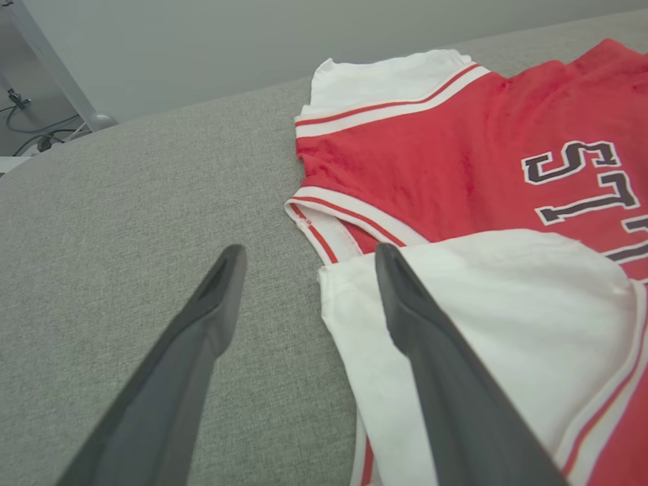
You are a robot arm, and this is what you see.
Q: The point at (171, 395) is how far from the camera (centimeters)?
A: 6.2
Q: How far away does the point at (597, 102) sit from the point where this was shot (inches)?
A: 9.3
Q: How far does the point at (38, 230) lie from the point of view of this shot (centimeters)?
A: 21.1
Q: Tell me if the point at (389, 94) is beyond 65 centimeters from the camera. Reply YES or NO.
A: NO.
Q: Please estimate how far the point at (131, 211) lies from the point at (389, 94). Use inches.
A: 8.3
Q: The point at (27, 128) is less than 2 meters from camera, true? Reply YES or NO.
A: YES.
